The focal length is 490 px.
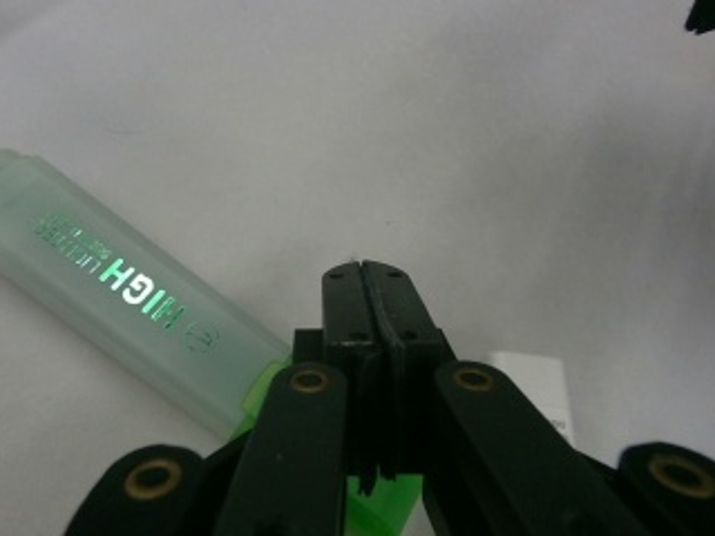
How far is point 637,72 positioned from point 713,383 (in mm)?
130

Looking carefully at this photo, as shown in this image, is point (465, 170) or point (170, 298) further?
point (465, 170)

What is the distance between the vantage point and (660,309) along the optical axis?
16.0cm

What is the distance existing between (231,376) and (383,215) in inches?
2.66

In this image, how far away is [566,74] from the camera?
19.6 cm

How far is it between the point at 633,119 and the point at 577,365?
0.111 m

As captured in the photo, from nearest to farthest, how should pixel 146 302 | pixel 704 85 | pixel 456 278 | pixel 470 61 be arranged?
pixel 146 302
pixel 456 278
pixel 470 61
pixel 704 85

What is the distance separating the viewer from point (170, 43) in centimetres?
14.6

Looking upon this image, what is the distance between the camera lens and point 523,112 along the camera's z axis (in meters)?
0.180

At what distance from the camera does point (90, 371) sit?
0.337 ft

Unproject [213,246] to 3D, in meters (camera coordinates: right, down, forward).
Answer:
(-0.037, -0.005, 0.123)

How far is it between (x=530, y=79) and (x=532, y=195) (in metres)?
0.054

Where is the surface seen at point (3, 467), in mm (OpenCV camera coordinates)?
(-71, 40, 91)

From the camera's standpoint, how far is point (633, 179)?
182mm

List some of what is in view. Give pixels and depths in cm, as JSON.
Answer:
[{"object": "pale green highlighter", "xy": [106, 278], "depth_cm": 9.8}]

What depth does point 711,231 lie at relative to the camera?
0.182m

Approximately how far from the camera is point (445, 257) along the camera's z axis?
144 mm

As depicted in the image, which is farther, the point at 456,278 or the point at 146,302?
the point at 456,278
